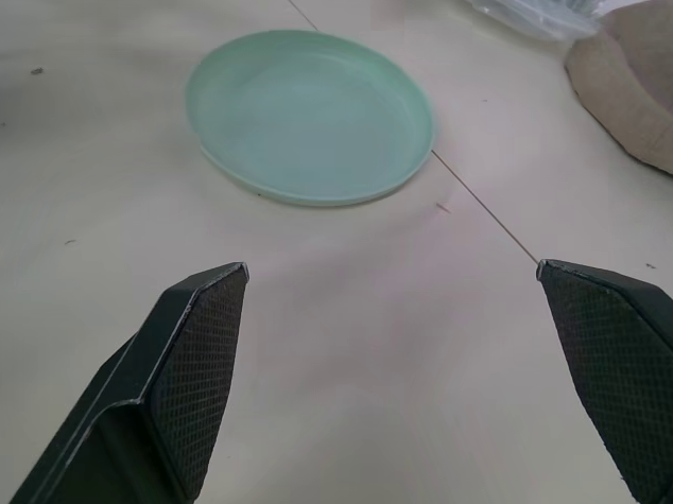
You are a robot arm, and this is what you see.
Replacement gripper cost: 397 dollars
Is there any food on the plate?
No, the plate is empty.
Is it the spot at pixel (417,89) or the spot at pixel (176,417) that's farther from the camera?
The spot at pixel (417,89)
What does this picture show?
It shows a robot gripper's two dark fingers open above a pale surface, with a light green plate beyond them.
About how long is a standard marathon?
About 42.2 kilometres
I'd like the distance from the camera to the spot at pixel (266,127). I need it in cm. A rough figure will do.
34 cm
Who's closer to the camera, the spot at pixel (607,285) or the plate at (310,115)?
The spot at pixel (607,285)
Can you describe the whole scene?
A round, pale green plate sits empty on a whitish surface with a thin dark line running across it and a few small specks. Two dark gripper fingers with textured inner pads reach in from the lower left and right. In the upper right corner there is some clear plastic and part of a soft-looking beige object.
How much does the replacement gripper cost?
The replacement gripper costs 397 dollars.
